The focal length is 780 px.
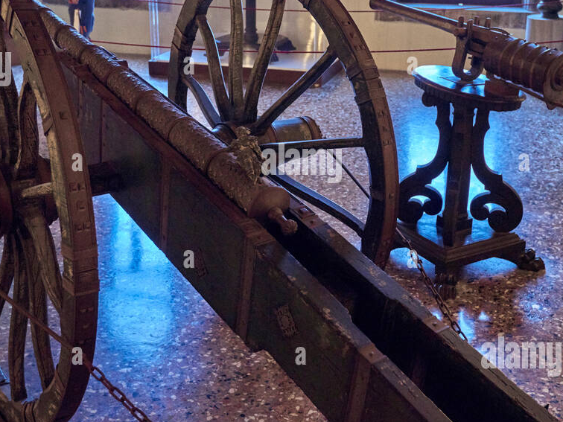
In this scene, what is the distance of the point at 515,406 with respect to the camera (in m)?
1.61

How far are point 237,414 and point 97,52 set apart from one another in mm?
1291

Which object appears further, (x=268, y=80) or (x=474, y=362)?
(x=268, y=80)

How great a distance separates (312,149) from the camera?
304 cm

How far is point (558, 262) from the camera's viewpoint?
12.4ft

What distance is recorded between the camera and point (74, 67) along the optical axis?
254 cm

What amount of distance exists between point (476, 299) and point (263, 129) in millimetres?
1249

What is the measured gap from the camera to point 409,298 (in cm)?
194

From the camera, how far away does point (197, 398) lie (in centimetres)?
273

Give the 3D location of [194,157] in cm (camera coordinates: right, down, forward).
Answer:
(-24, -15, 214)

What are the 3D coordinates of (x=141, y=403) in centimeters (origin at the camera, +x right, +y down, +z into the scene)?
(-48, 66, 271)

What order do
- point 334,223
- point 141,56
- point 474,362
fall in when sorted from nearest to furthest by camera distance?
point 474,362 < point 334,223 < point 141,56

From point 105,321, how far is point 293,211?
4.28 feet

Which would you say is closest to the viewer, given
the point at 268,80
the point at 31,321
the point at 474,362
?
the point at 474,362

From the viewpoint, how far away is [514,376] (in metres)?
2.87

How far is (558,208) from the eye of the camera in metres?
4.44

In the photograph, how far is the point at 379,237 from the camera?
271 centimetres

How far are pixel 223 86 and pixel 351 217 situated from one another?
0.71 meters

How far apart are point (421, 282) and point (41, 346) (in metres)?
1.91

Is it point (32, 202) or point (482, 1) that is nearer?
point (32, 202)

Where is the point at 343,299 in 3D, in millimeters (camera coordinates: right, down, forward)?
(164, 233, 2055)

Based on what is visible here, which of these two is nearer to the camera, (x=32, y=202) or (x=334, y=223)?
(x=32, y=202)

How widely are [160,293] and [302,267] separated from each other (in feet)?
5.63
